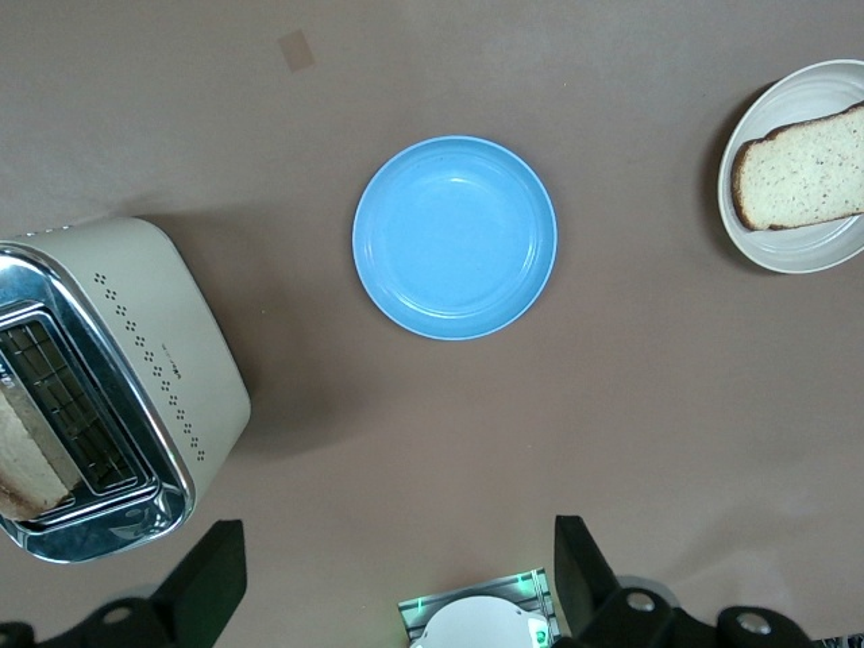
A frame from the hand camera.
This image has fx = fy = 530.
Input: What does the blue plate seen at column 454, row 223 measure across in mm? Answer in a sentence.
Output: The true width of the blue plate seen at column 454, row 223 is 198 millimetres.
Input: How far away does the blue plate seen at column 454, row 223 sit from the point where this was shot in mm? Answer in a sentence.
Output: The blue plate seen at column 454, row 223 appears at a camera distance of 517 millimetres.
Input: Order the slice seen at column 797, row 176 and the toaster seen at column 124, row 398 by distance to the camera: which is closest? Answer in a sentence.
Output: Between the toaster seen at column 124, row 398 and the slice seen at column 797, row 176, the nearer to the camera turns out to be the toaster.
